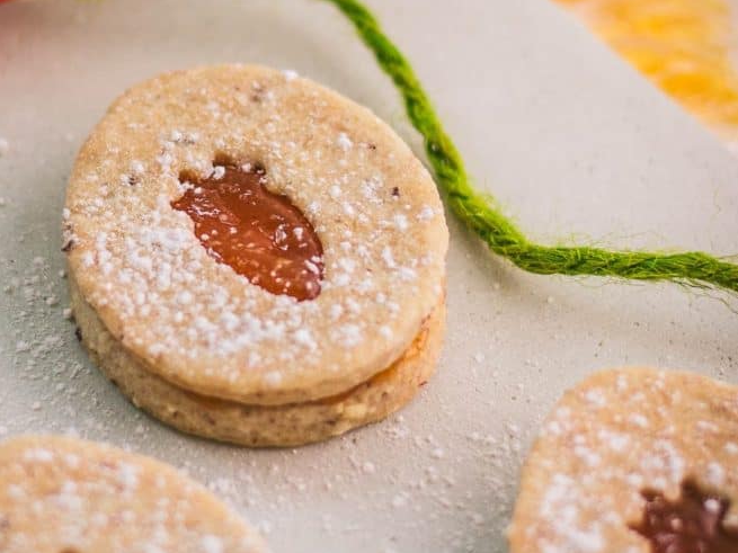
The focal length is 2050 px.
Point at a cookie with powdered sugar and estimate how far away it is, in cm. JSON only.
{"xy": [256, 257], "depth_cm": 25.5}
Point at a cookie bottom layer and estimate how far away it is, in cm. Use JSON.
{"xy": [263, 418], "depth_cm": 24.6}
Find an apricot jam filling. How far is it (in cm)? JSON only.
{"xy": [254, 229], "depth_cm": 25.9}
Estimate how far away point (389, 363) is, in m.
0.247
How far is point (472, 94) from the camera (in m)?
0.291
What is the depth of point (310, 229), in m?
0.258
